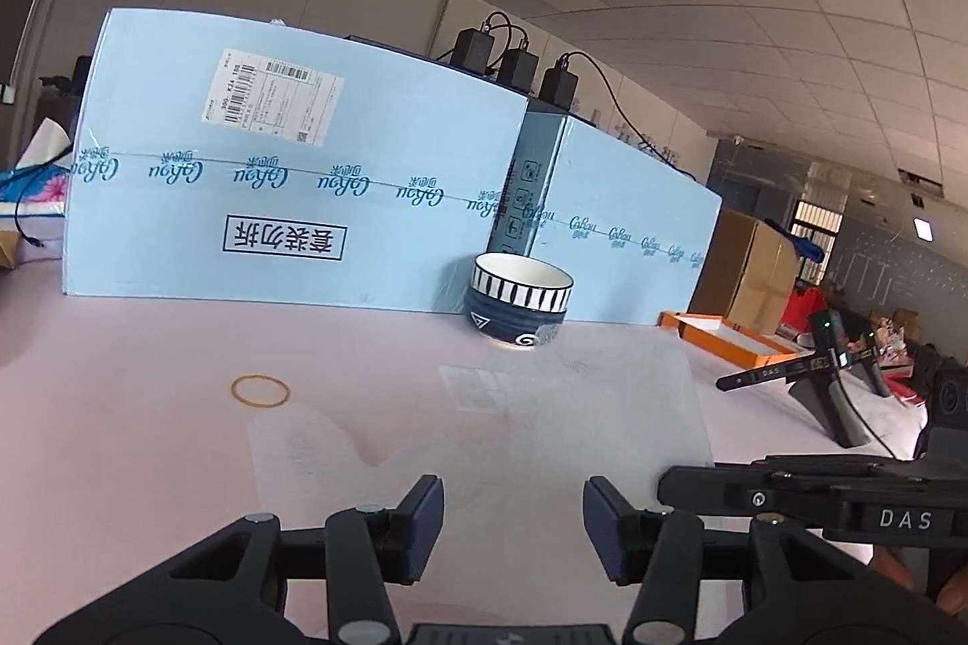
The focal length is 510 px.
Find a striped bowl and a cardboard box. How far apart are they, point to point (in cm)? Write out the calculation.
Striped bowl: pixel (517, 295), depth ~ 51.4 cm
Cardboard box: pixel (589, 205), depth ~ 67.8 cm
Difference across the image ~ 18.6 cm
Depth difference = 67.8 - 51.4 = 16.4 cm
Total distance = sqrt(difference across the image**2 + depth difference**2) = sqrt(18.6**2 + 16.4**2) = 24.8 cm
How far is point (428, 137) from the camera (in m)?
0.499
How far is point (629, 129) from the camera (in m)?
5.477
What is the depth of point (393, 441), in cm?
31.0
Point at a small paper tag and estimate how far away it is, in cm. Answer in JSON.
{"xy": [257, 92], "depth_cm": 38.0}
